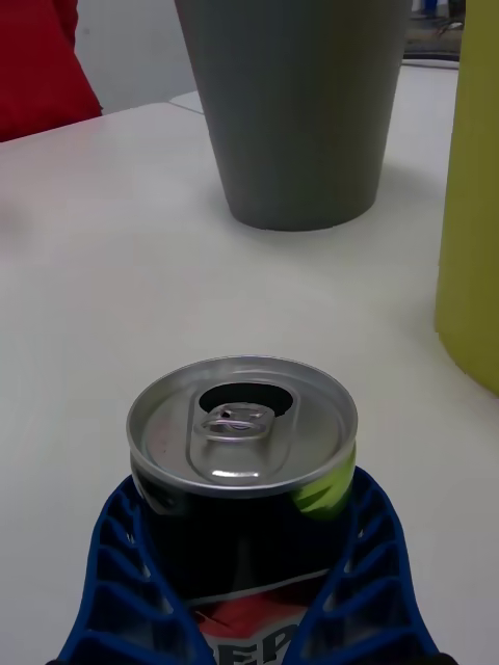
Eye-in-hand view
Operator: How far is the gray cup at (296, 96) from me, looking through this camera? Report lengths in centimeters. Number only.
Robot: 29.6
